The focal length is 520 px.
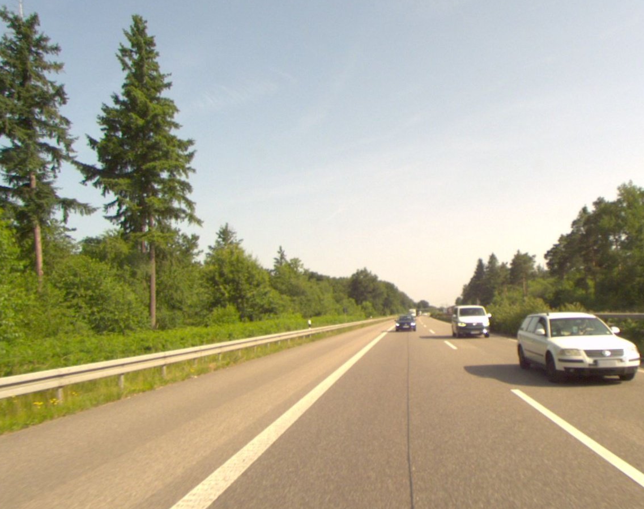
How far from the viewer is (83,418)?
9613mm

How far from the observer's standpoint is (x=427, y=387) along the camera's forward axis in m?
10.9

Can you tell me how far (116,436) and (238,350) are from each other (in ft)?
35.4

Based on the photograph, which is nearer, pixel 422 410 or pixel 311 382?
pixel 422 410

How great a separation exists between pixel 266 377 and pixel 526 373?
7.05m

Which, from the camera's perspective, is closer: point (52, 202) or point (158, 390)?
point (158, 390)

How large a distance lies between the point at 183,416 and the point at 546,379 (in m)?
7.93

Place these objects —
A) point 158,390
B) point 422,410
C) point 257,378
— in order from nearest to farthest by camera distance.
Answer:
point 422,410 → point 158,390 → point 257,378

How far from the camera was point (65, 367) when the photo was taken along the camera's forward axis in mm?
12323

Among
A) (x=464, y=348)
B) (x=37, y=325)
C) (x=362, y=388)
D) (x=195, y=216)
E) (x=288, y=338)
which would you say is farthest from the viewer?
(x=195, y=216)

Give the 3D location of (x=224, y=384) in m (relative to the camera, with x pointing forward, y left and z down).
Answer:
(13.36, 2.36, 3.35)

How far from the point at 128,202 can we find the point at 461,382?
44.6 metres

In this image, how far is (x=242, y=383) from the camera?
13384mm

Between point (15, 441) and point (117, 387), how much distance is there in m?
4.10

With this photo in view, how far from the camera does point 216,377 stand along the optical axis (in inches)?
593

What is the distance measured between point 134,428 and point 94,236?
160 feet

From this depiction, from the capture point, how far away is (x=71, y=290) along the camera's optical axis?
4104 cm

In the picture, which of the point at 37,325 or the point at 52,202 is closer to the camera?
the point at 37,325

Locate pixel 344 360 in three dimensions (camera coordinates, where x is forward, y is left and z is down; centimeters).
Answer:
(1829, -92, 385)

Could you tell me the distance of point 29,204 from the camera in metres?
48.1

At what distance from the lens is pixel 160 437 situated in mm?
7650

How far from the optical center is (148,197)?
52827 millimetres

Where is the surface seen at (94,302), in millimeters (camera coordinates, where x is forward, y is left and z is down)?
(41635, 16495, 3939)
